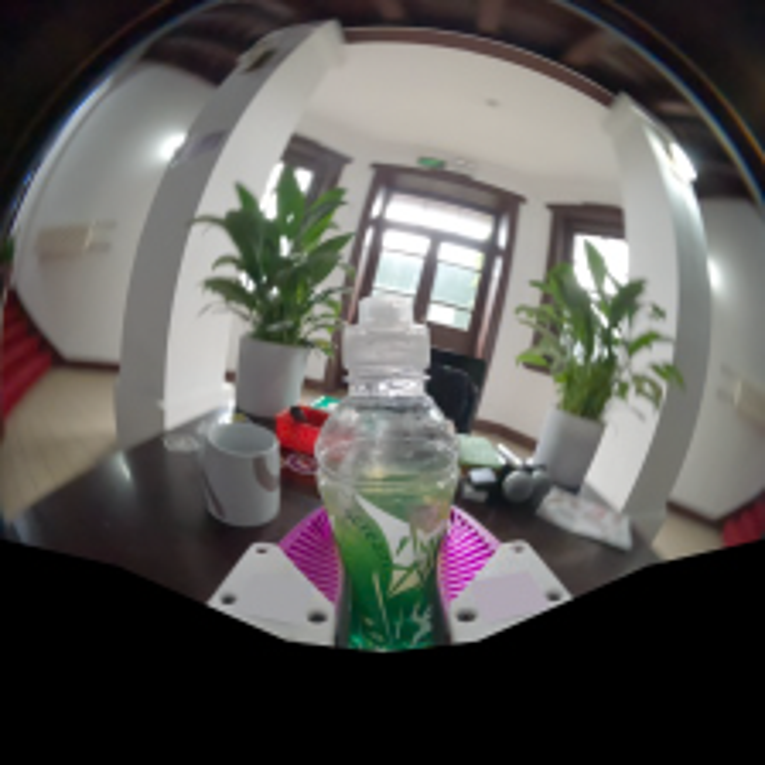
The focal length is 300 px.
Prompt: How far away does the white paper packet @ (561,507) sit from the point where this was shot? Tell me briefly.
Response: Looks like 43.9 cm.

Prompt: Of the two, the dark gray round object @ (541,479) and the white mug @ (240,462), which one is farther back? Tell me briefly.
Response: the dark gray round object

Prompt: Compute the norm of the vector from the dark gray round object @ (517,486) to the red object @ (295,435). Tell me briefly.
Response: Straight line: 37.1 cm.

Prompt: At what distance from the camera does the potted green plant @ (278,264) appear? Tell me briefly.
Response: That's 47.9 cm.

